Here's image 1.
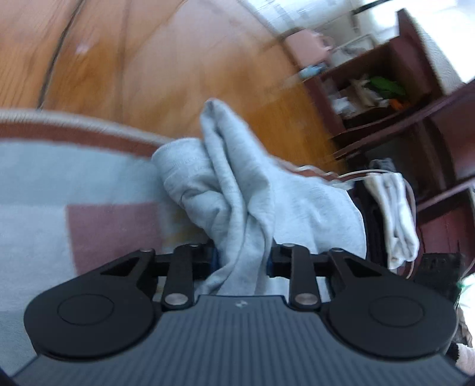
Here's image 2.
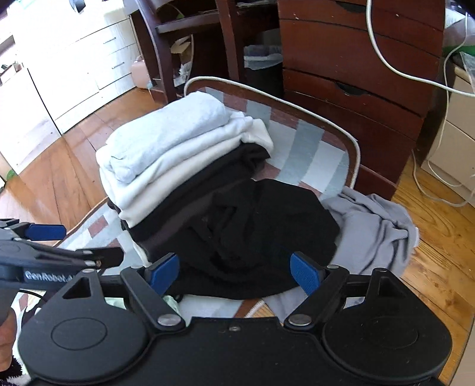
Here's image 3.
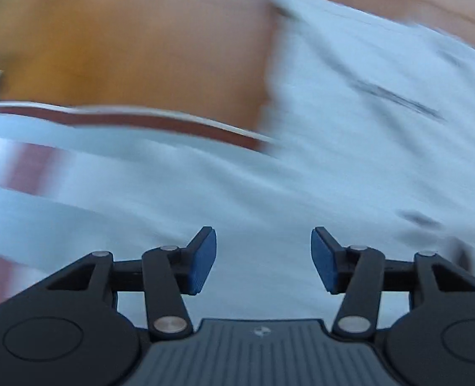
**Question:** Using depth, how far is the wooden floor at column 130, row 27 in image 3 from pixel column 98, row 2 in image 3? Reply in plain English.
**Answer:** Measured point to point, the wooden floor at column 130, row 27 in image 3 and pixel column 98, row 2 in image 3 are 0.133 metres apart.

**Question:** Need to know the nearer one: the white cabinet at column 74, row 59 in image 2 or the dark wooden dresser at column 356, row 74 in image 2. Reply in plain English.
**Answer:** Of the white cabinet at column 74, row 59 in image 2 and the dark wooden dresser at column 356, row 74 in image 2, the lower depth value goes to the dark wooden dresser.

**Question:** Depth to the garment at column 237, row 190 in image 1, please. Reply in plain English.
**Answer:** The camera is separated from the garment at column 237, row 190 in image 1 by 0.133 metres.

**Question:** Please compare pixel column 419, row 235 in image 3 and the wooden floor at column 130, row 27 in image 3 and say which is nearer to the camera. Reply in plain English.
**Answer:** Depth-wise, of pixel column 419, row 235 in image 3 and the wooden floor at column 130, row 27 in image 3, the nearer is pixel column 419, row 235 in image 3.

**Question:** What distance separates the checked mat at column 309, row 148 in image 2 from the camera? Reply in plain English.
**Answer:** The checked mat at column 309, row 148 in image 2 sits 0.518 metres from the camera.

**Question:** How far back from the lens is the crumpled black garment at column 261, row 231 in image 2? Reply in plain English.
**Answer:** The camera sees the crumpled black garment at column 261, row 231 in image 2 at a depth of 0.405 metres.

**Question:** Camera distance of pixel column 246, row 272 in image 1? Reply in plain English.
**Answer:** Pixel column 246, row 272 in image 1 lies at roughly 0.110 metres from the camera.

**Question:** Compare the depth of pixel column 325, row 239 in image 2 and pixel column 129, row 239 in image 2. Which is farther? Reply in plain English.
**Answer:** Of pixel column 325, row 239 in image 2 and pixel column 129, row 239 in image 2, the one with the larger depth is pixel column 129, row 239 in image 2.

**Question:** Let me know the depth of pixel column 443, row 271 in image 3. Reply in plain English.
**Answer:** The camera's distance to pixel column 443, row 271 in image 3 comes out to 0.079 metres.

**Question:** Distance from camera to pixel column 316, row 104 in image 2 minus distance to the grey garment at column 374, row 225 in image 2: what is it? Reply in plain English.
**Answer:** With the grey garment at column 374, row 225 in image 2 set to zero depth, pixel column 316, row 104 in image 2 sits at 0.113 metres.

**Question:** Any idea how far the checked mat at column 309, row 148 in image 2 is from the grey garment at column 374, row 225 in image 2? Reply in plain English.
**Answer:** The grey garment at column 374, row 225 in image 2 lies at a distance from the checked mat at column 309, row 148 in image 2 of about 0.251 metres.

